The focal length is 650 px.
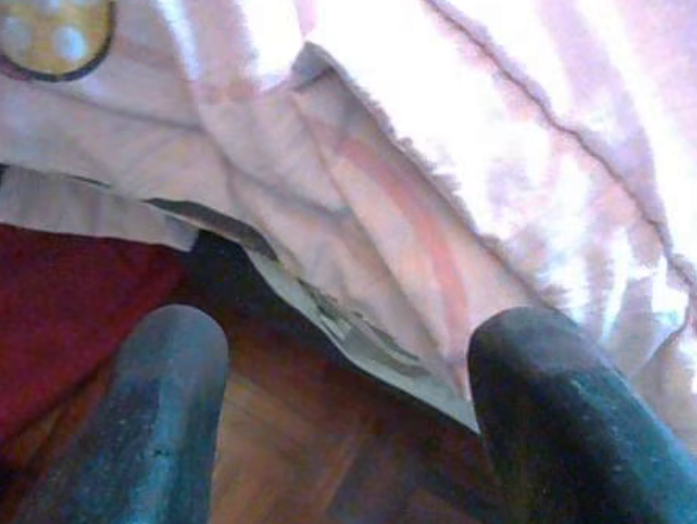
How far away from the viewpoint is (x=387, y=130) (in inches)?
10.48

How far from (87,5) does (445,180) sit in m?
0.167

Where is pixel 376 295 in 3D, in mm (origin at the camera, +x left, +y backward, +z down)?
(-13, -321, 18)

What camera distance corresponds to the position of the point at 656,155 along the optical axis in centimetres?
25.9

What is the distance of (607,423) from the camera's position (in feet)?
0.225

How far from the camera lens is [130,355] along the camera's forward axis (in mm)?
82

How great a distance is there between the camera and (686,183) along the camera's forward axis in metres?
0.259

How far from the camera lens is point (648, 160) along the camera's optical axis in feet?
0.851

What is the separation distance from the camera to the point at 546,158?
0.263 metres

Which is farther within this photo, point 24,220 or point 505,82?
point 24,220

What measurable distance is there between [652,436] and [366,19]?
23.5 centimetres

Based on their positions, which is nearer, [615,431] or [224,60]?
[615,431]

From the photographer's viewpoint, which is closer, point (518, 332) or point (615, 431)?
point (615, 431)

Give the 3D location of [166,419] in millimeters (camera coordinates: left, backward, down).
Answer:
(20, -67, 17)

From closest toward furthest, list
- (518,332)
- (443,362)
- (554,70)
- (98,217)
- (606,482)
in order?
(606,482)
(518,332)
(554,70)
(443,362)
(98,217)

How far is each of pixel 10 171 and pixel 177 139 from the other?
102mm

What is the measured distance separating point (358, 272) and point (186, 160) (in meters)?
0.100

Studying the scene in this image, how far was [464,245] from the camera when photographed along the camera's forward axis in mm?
281

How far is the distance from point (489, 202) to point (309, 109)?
0.085 m

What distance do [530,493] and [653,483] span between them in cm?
2.2

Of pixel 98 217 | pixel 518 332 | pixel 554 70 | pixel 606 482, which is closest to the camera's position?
pixel 606 482

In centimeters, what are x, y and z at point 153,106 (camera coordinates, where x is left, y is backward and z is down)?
(8.9, -29.1, -7.0)

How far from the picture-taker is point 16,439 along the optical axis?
23.17 inches
